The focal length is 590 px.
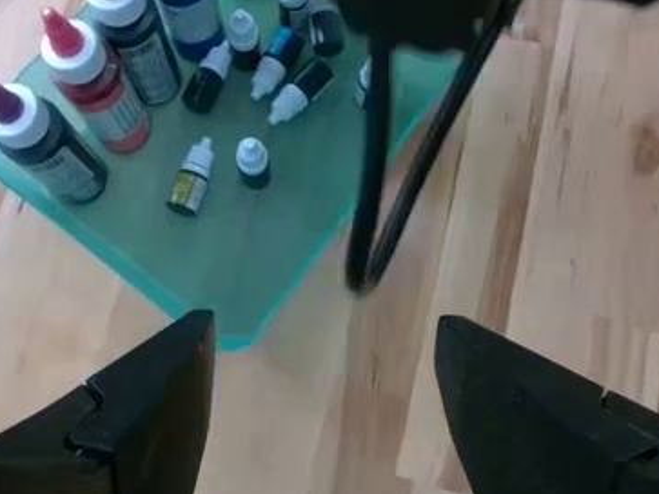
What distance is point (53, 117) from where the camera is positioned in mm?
282

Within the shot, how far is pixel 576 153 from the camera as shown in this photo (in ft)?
1.221

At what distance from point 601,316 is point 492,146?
11.8 centimetres

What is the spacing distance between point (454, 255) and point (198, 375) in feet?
0.928

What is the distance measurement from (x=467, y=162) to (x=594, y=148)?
0.079 m

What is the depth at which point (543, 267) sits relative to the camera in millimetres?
353

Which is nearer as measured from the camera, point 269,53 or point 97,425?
point 97,425

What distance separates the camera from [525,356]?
0.294 ft

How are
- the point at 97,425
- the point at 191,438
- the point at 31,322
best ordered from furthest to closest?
the point at 31,322, the point at 191,438, the point at 97,425

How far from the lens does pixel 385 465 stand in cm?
32.2

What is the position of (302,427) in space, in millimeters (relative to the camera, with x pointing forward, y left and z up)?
(324, 16, -99)

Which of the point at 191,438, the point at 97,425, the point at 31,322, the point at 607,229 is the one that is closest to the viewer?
the point at 97,425

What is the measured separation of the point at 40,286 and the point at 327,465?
0.196m

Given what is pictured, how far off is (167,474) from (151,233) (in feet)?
0.952

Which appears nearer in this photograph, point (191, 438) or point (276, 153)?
point (191, 438)

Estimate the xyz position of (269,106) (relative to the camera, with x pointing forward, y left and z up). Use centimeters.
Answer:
(37.1, 3.9, 8.9)

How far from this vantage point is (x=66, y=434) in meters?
0.060

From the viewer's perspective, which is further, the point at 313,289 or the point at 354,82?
the point at 354,82

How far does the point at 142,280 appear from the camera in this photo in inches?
13.39

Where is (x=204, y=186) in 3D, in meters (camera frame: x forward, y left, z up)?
(0.344, 0.075, 0.036)

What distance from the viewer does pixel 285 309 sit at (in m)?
0.340

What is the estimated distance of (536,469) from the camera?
0.255ft

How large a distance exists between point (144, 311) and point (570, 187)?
265 mm
